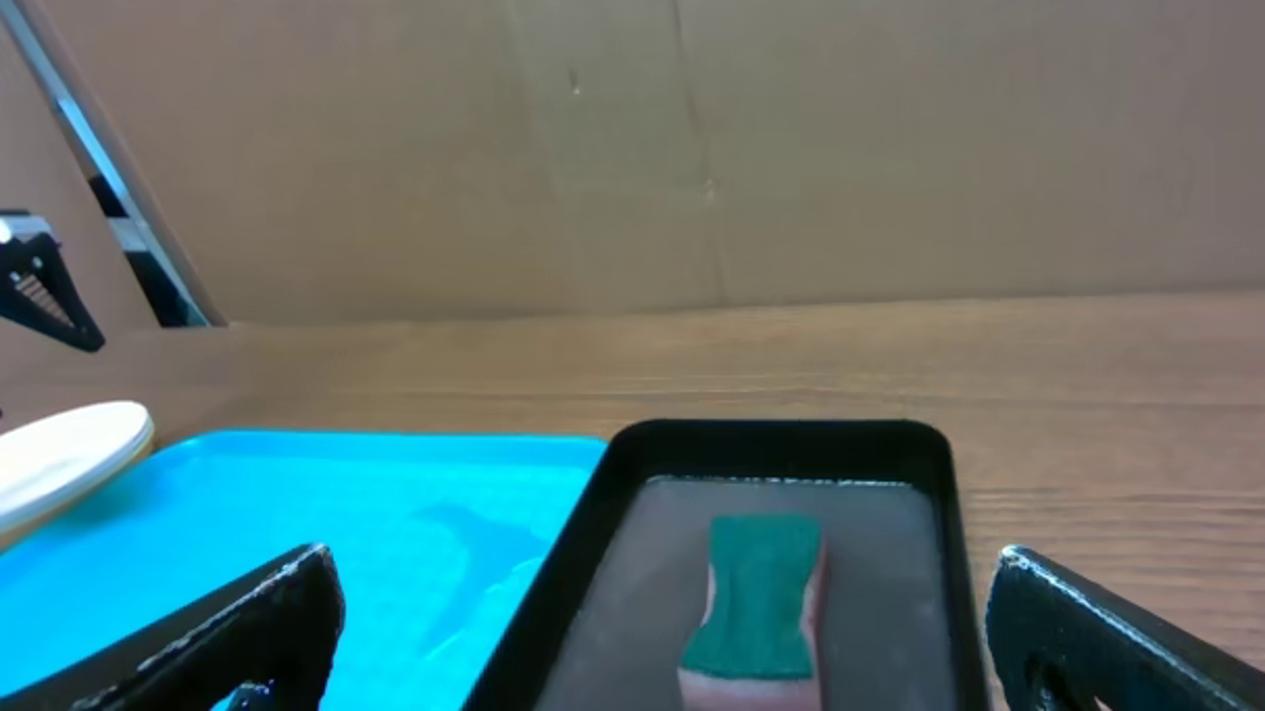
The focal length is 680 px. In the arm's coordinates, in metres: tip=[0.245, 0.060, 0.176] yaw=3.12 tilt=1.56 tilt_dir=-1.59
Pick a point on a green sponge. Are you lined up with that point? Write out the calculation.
Green sponge: pixel (747, 647)
Where the gripper would land if lowered vertically: below the picture
Error right in the picture ≈ 0.008 m
Error up in the picture ≈ 0.115 m
Picture right, in the arm's axes = (cos(yaw), sin(yaw)) = (cos(3.12), sin(3.12)) = (-1.000, 0.022)
Picture up, in the arm's axes = (-sin(yaw), cos(yaw)) = (-0.022, -1.000)
Move = error right × picture right + error up × picture up = 0.008 × (-1.000, 0.022) + 0.115 × (-0.022, -1.000) = (-0.011, -0.115) m
New position = tip + move = (0.245, 0.060) + (-0.011, -0.115) = (0.234, -0.055) m
Distance to move = √((-0.011)² + (-0.115)²) = 0.116 m
Lined up (within 0.02 m)? 0.116 ≥ 0.02, so no
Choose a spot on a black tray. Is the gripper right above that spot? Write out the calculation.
Black tray: pixel (867, 457)
Where the gripper would land if lowered vertically: below the picture
Error right in the picture ≈ 0.086 m
Error up in the picture ≈ 0.240 m
Picture right, in the arm's axes = (cos(yaw), sin(yaw)) = (cos(3.12), sin(3.12)) = (-1.000, 0.022)
Picture up, in the arm's axes = (-sin(yaw), cos(yaw)) = (-0.022, -1.000)
Move = error right × picture right + error up × picture up = 0.086 × (-1.000, 0.022) + 0.240 × (-0.022, -1.000) = (-0.091, -0.238) m
New position = tip + move = (0.245, 0.060) + (-0.091, -0.238) = (0.154, -0.178) m
Distance to move = √((-0.091)² + (-0.238)²) = 0.255 m
Lined up (within 0.02 m)? 0.255 ≥ 0.02, so no
